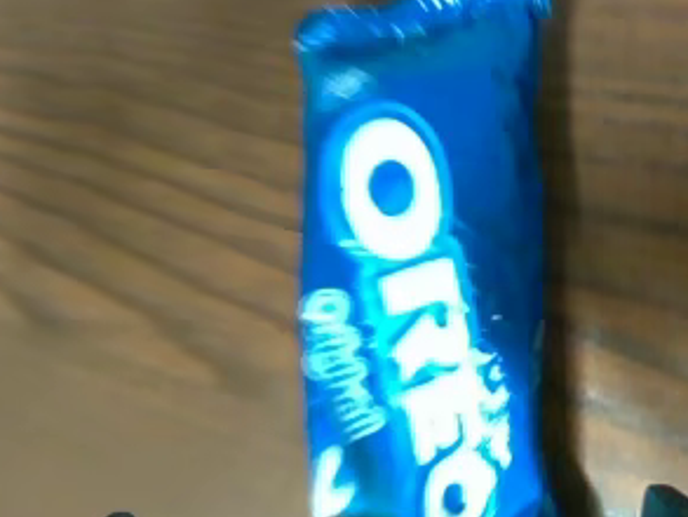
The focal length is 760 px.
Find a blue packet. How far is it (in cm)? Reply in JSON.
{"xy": [421, 266], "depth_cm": 15.2}
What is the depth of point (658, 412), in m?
0.156
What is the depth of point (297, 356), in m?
0.201
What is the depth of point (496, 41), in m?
0.160
